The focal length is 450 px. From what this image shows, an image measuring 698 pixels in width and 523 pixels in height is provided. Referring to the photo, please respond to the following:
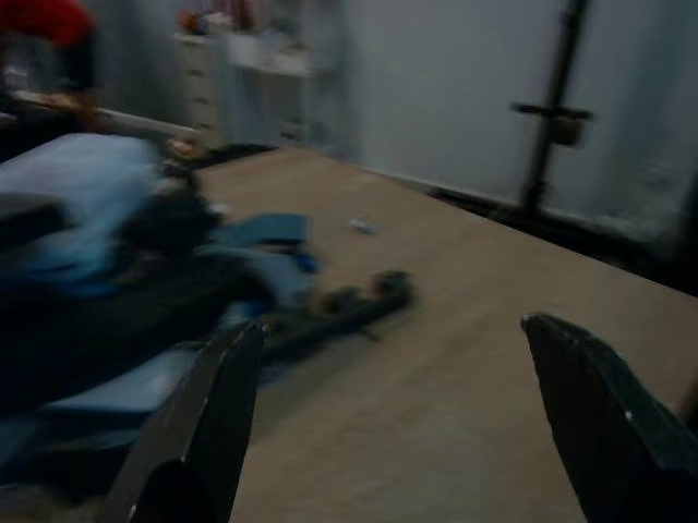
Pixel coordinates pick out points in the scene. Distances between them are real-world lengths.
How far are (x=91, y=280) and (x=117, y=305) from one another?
41 mm

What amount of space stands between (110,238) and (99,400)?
0.489ft

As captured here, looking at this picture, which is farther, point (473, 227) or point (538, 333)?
point (473, 227)

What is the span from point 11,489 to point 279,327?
173mm

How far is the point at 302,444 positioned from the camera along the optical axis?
28.0 centimetres

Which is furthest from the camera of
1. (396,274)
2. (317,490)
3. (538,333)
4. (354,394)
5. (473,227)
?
(473,227)

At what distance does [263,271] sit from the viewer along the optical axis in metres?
0.376

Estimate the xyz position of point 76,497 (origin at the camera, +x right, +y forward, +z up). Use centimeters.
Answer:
(-15.4, 24.5, -13.1)

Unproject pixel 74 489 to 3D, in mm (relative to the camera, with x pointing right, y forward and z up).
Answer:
(-157, 247, -127)

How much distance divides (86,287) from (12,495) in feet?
0.491

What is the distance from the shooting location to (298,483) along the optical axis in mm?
258

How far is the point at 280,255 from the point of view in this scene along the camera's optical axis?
16.13 inches

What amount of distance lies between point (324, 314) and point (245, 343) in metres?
0.256

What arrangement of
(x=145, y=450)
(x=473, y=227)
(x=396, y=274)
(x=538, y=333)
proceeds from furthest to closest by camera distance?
(x=473, y=227), (x=396, y=274), (x=538, y=333), (x=145, y=450)

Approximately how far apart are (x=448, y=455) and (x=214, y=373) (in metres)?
0.229

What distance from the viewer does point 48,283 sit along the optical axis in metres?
0.320

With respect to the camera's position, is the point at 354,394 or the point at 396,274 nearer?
the point at 354,394

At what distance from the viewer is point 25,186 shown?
33.1cm

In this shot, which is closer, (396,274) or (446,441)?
(446,441)

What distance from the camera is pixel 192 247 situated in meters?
0.410

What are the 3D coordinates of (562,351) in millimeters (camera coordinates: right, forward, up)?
(41, 89, -18)

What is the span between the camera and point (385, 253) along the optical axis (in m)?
0.458

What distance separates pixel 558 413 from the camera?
0.094m
